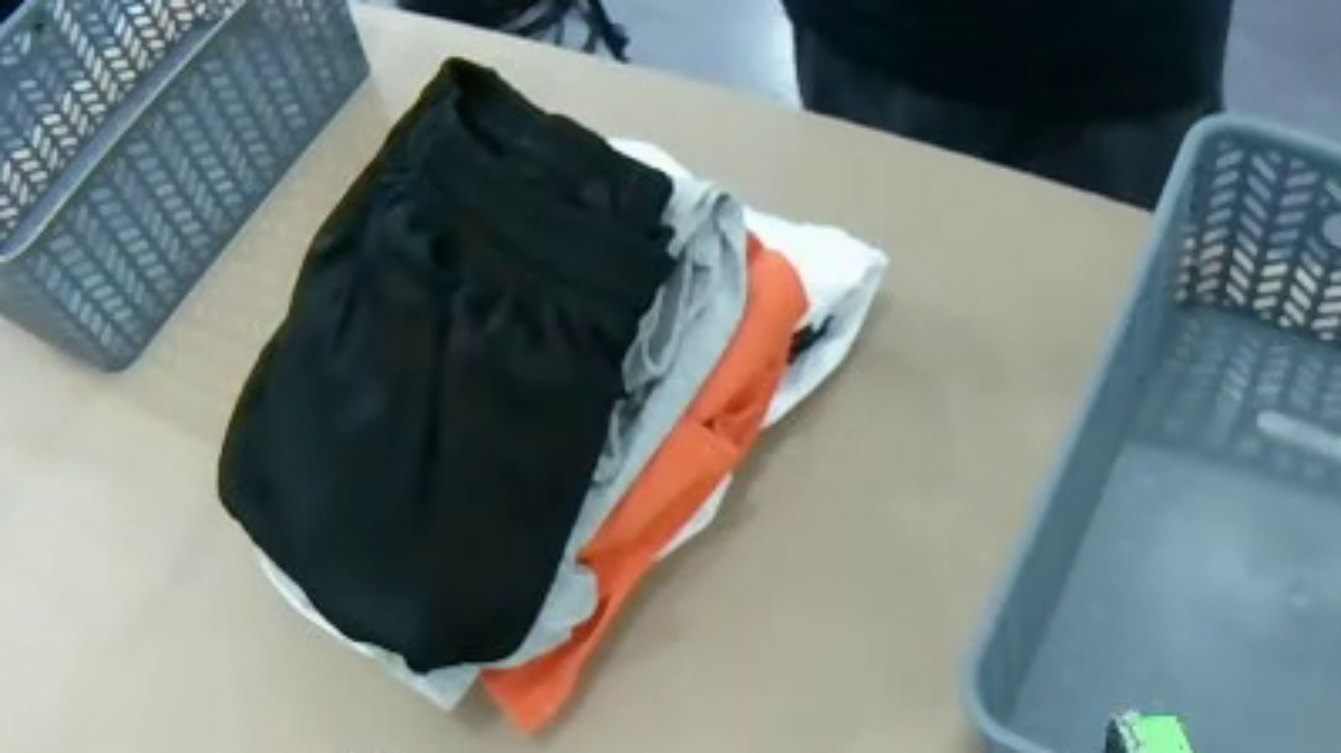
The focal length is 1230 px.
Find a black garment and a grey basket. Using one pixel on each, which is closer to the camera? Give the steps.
Black garment: at (421, 418), depth ≈ 45.6 cm
Grey basket: at (176, 142), depth ≈ 63.6 cm
Comparison: 45.6 < 63.6
Closer to the camera: black garment
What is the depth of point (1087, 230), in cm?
64.4
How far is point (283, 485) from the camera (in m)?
0.489
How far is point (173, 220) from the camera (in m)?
0.658
